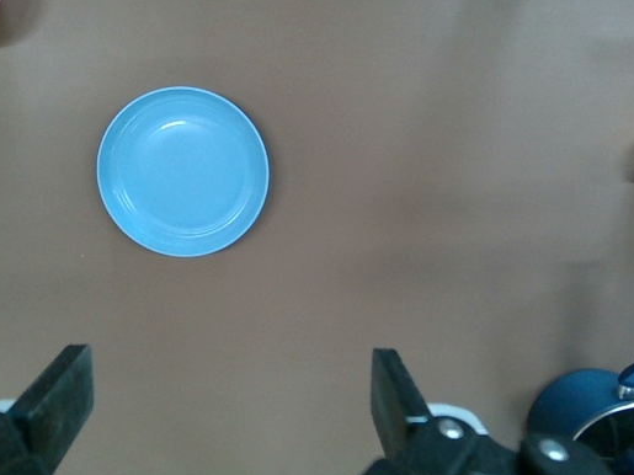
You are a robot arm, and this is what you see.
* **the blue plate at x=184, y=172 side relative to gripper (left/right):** left
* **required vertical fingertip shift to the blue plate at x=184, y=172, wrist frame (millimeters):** 29 up
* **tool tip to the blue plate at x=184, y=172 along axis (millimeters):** 410
